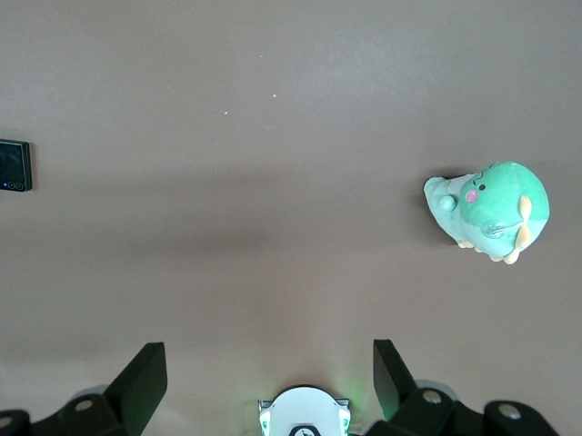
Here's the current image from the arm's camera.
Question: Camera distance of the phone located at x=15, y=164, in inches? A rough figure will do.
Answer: Approximately 23 in

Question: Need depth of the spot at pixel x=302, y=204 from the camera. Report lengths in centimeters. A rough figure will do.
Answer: Approximately 60 cm

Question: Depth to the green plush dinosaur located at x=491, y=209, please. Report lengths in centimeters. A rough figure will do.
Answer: Approximately 43 cm

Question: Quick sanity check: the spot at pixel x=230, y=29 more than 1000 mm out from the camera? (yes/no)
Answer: No

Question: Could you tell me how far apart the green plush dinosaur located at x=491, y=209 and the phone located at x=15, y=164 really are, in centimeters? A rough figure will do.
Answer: Approximately 72 cm

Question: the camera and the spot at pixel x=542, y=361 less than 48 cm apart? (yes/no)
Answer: No

